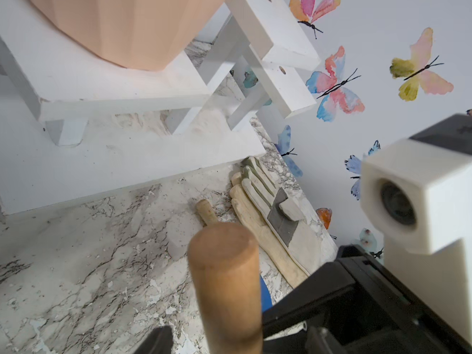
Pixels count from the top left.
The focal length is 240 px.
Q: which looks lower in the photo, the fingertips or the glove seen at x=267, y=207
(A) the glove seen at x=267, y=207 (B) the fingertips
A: (B)
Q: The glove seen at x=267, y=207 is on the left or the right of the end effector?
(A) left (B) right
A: (B)
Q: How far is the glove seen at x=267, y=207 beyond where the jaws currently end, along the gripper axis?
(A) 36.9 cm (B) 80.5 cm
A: (A)
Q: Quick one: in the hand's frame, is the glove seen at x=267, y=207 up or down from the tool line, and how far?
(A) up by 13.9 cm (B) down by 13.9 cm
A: (B)
